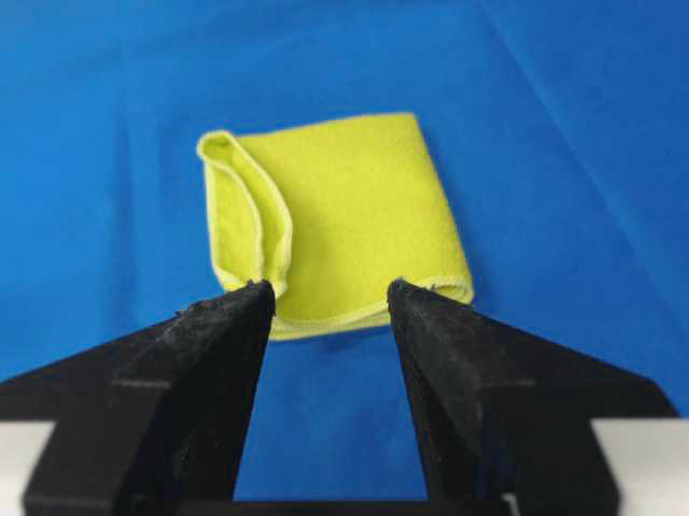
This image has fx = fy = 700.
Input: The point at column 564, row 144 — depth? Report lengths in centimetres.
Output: 43.3 cm
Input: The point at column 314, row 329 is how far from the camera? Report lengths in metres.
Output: 0.359 m
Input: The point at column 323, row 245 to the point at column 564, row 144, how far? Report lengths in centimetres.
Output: 16.9 cm
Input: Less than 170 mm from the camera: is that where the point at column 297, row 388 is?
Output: no
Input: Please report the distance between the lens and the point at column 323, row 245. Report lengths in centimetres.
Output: 38.3 cm
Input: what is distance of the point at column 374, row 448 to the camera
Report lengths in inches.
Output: 12.8 in
